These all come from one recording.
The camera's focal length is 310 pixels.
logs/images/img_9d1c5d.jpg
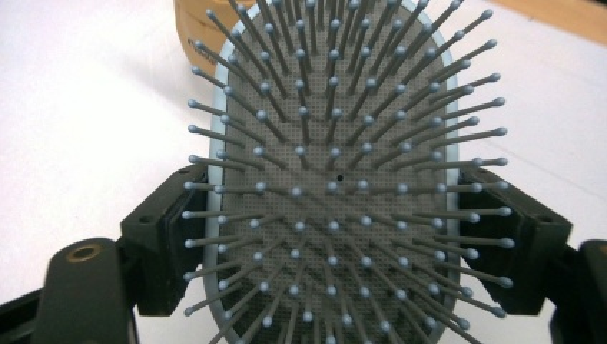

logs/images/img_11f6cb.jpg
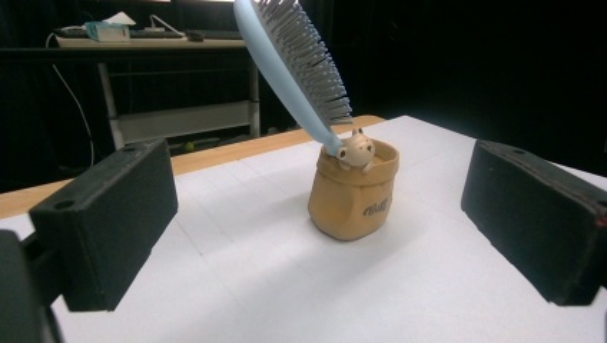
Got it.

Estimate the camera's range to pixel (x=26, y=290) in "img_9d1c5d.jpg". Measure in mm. Approximately 168 mm
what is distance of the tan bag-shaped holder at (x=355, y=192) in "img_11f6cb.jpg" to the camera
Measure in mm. Approximately 270 mm
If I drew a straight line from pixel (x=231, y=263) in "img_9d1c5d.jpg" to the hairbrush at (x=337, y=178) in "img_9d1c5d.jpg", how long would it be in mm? Approximately 36 mm
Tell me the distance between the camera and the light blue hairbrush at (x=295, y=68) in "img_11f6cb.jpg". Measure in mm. Approximately 196 mm
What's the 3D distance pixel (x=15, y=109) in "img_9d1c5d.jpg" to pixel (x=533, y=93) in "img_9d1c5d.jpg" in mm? Approximately 384 mm
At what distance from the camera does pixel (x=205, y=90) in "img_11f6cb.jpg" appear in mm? Approximately 1713 mm
